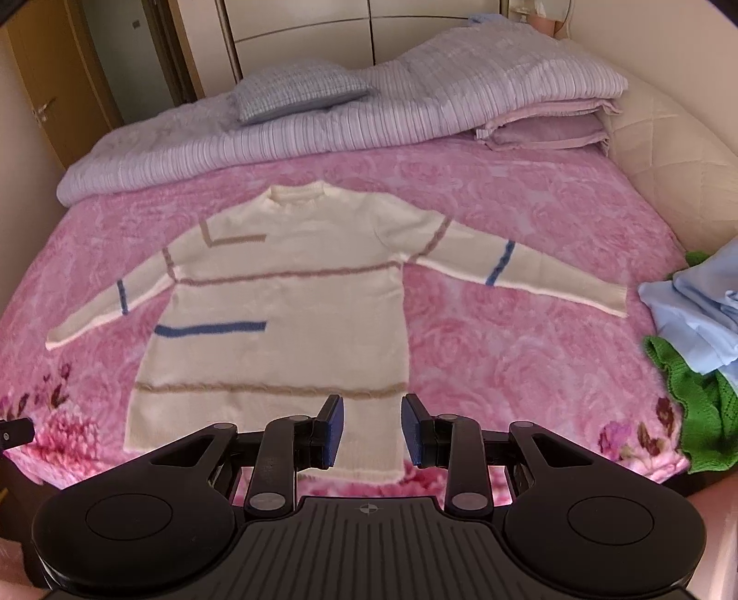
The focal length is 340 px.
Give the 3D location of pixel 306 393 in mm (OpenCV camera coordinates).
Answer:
(-92, 102, 480)

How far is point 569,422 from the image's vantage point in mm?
413

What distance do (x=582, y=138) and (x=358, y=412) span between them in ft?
3.12

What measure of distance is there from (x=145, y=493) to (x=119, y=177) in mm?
1312

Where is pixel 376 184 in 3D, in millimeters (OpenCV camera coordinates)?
(13, -322, 772)

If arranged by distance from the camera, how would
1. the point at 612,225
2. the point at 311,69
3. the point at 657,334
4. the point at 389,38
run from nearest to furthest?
the point at 657,334
the point at 612,225
the point at 311,69
the point at 389,38

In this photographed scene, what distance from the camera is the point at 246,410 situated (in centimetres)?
47.0

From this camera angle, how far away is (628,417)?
39.3cm

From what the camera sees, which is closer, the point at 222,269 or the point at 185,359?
the point at 185,359

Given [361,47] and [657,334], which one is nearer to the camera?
[657,334]

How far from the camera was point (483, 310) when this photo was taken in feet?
1.77

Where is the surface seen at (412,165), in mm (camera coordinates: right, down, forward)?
(106, -393, 810)

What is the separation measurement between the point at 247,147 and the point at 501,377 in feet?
2.83

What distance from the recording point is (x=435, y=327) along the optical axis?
0.53 metres

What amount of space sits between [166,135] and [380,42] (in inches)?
58.31

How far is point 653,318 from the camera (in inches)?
18.36

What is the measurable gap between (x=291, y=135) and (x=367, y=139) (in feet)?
0.68

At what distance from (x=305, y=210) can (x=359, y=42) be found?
5.605 ft

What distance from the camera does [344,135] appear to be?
2.684 feet

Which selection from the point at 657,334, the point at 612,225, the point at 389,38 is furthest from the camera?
the point at 389,38

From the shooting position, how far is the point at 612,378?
0.43 m

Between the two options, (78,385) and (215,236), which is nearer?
(78,385)

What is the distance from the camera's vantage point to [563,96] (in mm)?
643
